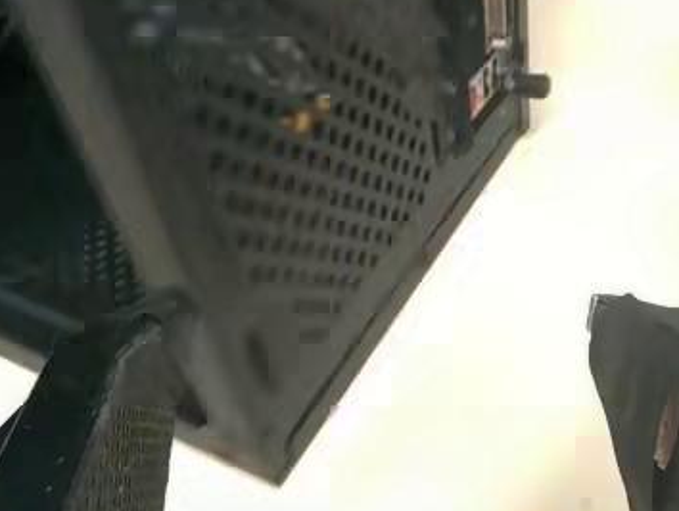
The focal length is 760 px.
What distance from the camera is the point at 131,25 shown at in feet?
0.41

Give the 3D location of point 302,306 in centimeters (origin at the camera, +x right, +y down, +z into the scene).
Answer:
(-0.9, 1.3, 19.0)

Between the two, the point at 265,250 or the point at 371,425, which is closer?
the point at 265,250

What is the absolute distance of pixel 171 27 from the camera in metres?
0.13

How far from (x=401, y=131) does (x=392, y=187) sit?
16mm

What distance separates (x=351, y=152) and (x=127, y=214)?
0.236ft

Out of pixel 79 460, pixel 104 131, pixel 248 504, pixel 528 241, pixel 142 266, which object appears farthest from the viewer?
pixel 528 241

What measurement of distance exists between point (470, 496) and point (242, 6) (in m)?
0.13

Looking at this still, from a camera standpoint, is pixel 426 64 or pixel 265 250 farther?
pixel 426 64

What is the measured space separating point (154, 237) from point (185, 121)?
0.89 inches

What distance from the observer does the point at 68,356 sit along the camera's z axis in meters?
0.08

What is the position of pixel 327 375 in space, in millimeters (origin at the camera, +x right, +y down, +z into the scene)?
(-3, 33, 210)

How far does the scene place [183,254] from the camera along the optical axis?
0.15 meters

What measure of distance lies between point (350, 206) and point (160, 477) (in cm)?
12.3

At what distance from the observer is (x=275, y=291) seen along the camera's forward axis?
177 millimetres

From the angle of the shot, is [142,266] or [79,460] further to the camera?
[142,266]

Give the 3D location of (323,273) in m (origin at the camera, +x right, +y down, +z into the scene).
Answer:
(-0.004, 0.005, 0.196)

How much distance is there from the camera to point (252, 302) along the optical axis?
6.68 inches

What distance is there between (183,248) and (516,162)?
18.7 cm

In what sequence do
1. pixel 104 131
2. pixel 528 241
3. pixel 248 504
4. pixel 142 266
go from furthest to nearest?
pixel 528 241
pixel 248 504
pixel 142 266
pixel 104 131

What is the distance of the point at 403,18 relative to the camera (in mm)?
207

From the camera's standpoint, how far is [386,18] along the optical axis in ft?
0.65

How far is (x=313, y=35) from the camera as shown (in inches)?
6.71
